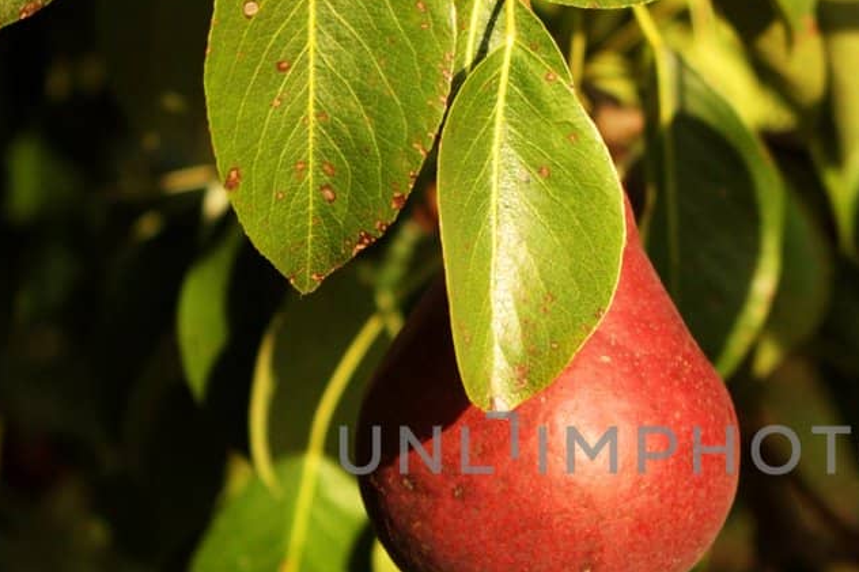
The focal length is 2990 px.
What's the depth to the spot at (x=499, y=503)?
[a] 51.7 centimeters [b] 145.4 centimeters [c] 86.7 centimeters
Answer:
a
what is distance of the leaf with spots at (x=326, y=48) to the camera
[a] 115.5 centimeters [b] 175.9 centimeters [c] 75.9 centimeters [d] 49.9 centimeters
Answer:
d
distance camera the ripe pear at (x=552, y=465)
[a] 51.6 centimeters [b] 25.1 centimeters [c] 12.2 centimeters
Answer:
a
